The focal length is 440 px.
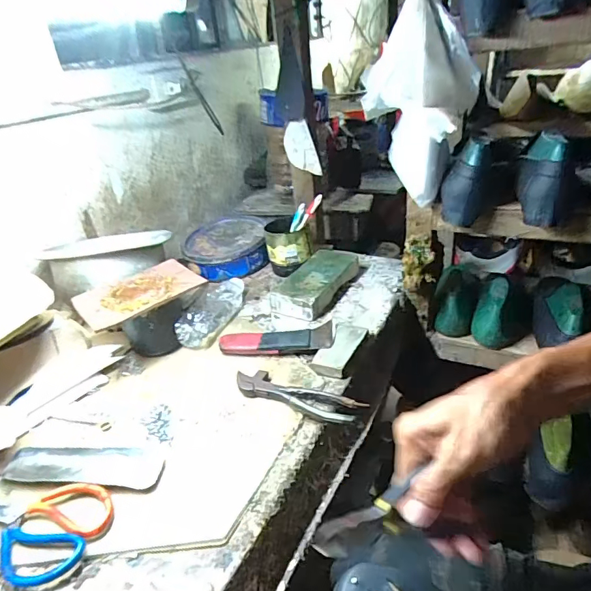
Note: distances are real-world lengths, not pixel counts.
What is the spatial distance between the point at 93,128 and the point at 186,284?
453mm

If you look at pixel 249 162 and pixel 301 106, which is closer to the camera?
pixel 301 106

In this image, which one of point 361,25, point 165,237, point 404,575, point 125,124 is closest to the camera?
point 404,575

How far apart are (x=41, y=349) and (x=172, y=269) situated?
238 mm

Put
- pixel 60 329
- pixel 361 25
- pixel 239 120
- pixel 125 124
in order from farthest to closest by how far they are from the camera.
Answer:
pixel 361 25, pixel 239 120, pixel 125 124, pixel 60 329

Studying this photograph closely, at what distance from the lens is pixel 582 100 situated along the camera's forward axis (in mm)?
849

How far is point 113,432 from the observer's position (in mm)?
574

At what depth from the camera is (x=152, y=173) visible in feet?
3.49

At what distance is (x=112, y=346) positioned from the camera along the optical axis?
734 mm

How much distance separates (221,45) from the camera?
4.445 feet

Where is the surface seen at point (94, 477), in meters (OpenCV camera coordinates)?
(-0.231, 0.209, 0.510)

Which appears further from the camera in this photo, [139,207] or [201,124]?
[201,124]

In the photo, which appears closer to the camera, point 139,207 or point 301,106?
point 301,106

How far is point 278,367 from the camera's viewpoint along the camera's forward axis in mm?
647

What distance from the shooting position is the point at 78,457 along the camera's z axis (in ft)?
1.76

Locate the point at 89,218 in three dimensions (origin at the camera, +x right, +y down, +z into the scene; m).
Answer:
(-0.436, -0.162, 0.937)

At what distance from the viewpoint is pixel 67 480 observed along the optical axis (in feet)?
1.68

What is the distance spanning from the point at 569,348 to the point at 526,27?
0.40 metres

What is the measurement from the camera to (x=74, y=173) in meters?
0.89

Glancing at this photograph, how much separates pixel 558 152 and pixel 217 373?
548 mm

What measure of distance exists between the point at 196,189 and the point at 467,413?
3.328ft

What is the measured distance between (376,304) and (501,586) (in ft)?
1.45

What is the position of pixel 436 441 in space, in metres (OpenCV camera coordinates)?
(0.114, 0.117, 0.358)
